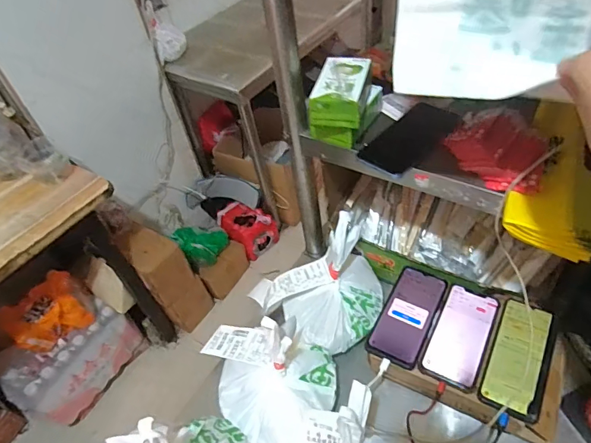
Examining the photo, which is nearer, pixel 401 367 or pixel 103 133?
pixel 401 367

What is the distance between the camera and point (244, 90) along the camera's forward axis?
137.9cm

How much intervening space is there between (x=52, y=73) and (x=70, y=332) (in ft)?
2.60

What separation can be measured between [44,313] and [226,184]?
808 mm

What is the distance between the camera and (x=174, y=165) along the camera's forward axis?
1.67m

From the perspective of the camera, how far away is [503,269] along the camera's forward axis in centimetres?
67.3

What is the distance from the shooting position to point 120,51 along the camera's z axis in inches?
52.99

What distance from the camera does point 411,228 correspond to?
0.75 metres

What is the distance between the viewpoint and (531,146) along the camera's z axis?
506 millimetres

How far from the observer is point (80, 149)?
137.0 cm

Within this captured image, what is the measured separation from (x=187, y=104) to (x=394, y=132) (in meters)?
0.97

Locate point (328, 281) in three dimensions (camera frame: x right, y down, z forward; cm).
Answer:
(5.7, 10.2, 70.9)

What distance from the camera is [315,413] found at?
1.896 feet

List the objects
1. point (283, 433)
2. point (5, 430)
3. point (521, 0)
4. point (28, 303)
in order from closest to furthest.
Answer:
1. point (521, 0)
2. point (283, 433)
3. point (28, 303)
4. point (5, 430)

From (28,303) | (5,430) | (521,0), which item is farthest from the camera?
(5,430)

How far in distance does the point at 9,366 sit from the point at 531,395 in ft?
4.85

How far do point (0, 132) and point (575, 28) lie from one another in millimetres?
1273

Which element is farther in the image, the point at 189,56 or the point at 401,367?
the point at 189,56

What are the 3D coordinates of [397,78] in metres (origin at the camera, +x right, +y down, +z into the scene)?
(0.097, -0.136, 0.392)

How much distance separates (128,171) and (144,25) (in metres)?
0.47

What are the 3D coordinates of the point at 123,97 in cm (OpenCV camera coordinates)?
(-54.7, -40.0, 140.9)

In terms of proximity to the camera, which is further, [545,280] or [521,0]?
[545,280]

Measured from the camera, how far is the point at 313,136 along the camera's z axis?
613 mm
